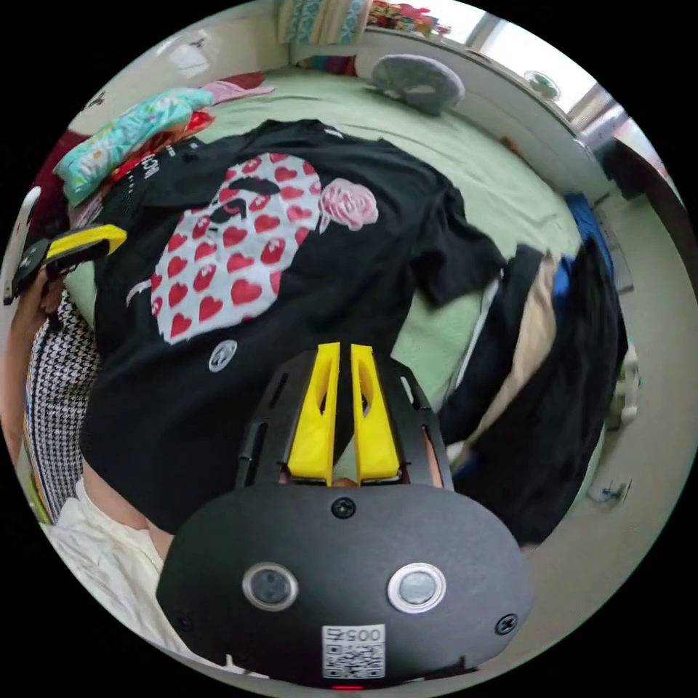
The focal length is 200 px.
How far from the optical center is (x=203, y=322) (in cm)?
21.7

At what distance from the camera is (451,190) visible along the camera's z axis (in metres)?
0.29

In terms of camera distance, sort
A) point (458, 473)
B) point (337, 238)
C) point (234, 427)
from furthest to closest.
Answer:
point (337, 238), point (234, 427), point (458, 473)

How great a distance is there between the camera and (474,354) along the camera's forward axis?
0.23 meters

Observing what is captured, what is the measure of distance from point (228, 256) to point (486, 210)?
51.3cm

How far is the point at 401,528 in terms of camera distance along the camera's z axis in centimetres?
4.0

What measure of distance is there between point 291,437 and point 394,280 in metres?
0.24

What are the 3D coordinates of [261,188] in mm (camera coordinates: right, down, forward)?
(-149, -271, 253)

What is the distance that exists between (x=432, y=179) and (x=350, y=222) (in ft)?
0.73

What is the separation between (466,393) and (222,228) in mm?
394

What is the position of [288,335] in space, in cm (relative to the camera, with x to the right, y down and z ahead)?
(-7.3, -1.9, 22.9)

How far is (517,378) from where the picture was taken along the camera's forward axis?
0.15 metres

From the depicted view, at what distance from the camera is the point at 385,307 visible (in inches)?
9.74

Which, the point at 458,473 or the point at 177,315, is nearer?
the point at 458,473

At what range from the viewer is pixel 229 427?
210 mm

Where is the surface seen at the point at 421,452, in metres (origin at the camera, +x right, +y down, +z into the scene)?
(0.024, 0.035, 0.063)

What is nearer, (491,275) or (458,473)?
(458,473)

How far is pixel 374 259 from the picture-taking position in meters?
0.26

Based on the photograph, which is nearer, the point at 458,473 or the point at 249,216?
the point at 458,473

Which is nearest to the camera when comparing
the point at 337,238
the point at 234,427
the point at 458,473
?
the point at 458,473

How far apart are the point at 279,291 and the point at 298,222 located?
4.51 inches

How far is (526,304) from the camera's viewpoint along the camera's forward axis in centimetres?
17.7

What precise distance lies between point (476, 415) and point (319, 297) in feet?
0.73
